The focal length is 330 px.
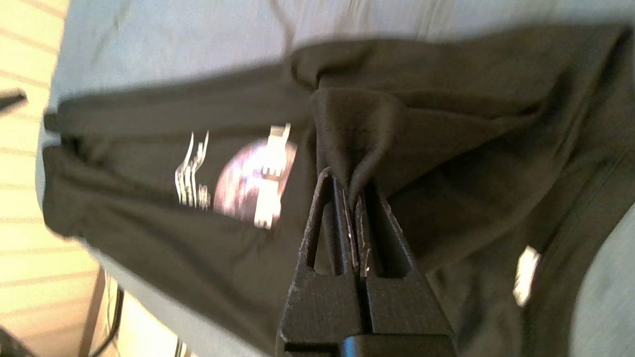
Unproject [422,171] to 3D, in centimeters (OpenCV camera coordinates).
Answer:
(6.3, -0.4, 19.4)

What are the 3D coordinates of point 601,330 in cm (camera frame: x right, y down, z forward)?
(15.7, 8.4, 17.5)

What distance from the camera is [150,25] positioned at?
1.326ft

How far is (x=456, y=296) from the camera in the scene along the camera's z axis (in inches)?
7.93

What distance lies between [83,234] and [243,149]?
31.0 centimetres

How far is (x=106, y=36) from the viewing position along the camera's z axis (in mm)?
451

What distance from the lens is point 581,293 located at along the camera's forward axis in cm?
18.1

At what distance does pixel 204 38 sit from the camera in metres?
0.356

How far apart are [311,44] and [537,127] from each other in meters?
0.179

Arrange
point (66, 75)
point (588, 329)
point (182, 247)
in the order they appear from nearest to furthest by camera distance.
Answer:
1. point (588, 329)
2. point (182, 247)
3. point (66, 75)

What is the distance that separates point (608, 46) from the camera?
17.6 centimetres

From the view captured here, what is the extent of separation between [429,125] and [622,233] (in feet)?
0.392

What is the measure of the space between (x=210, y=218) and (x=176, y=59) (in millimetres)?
197

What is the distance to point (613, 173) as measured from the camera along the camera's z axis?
0.558ft

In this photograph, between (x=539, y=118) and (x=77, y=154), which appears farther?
(x=77, y=154)

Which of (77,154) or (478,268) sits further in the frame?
(77,154)

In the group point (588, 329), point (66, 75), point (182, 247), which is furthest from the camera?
point (66, 75)

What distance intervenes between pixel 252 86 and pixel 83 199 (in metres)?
0.281

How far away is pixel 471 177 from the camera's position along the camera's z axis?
195mm

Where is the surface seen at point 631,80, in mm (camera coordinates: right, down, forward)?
(166, -52, 169)

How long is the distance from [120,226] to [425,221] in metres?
0.363

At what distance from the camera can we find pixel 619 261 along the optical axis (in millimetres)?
173

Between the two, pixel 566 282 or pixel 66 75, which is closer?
pixel 566 282
